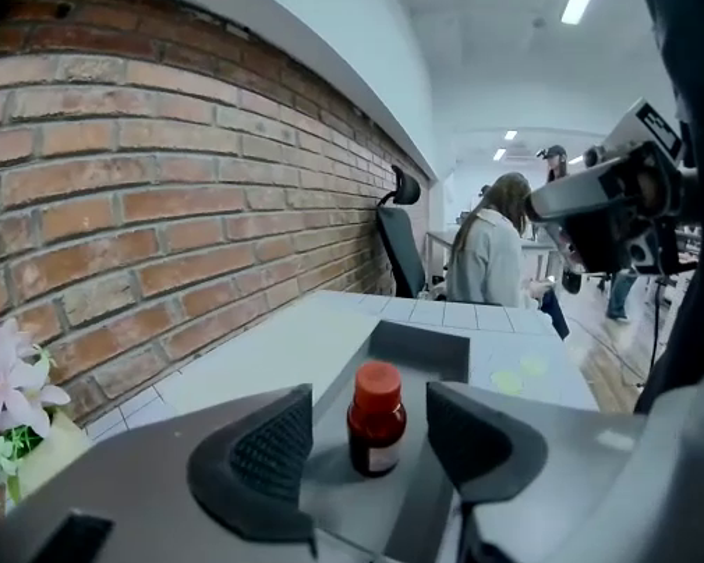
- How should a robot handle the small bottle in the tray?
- Grip its sides gently and keep it level.
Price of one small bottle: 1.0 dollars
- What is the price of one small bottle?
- One small bottle costs 1.0 dollars.
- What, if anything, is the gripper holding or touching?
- The gripper doesn't appear to be holding anything; its open jaws are on either side of a small bottle.
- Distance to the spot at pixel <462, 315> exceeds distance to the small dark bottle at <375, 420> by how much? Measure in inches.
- roughly 11.4 inches
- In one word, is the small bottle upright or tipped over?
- Upright
